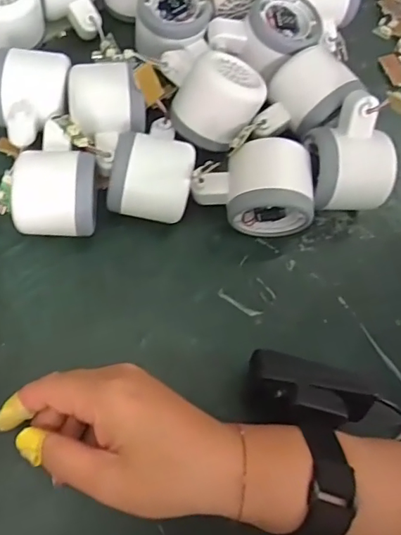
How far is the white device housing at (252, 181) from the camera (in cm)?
36.6
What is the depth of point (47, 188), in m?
0.326
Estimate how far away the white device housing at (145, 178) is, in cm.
36.0
